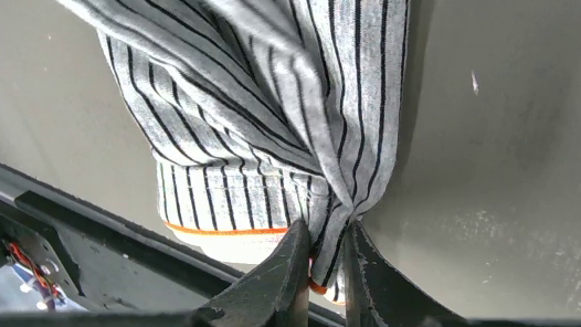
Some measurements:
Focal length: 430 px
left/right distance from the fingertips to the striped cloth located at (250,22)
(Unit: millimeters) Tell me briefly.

20 mm to the left to line up with the striped cloth located at (250,22).

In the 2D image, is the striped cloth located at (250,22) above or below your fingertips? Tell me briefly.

The striped cloth located at (250,22) appears above the fingertips in the 2D image.

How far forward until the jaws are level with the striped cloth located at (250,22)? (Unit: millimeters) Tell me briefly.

Around 21 mm forward.

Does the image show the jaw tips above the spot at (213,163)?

No.

